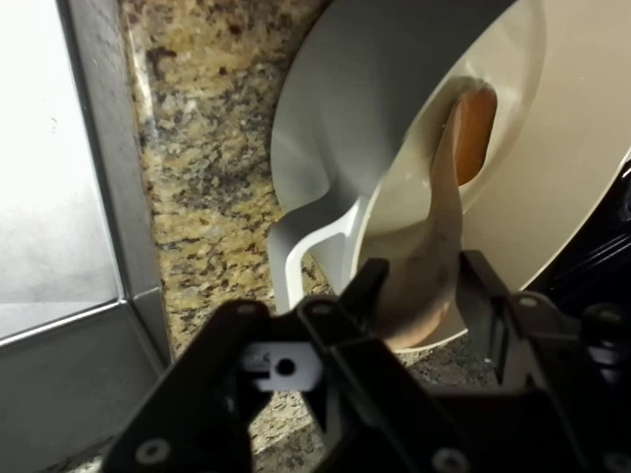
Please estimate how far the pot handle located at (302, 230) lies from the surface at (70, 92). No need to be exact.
Close to 10 inches.
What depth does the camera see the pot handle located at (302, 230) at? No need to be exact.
8 inches.
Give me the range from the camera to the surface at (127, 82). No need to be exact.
That's 9 inches.
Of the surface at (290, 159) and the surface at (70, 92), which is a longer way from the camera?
Probably the surface at (70, 92).
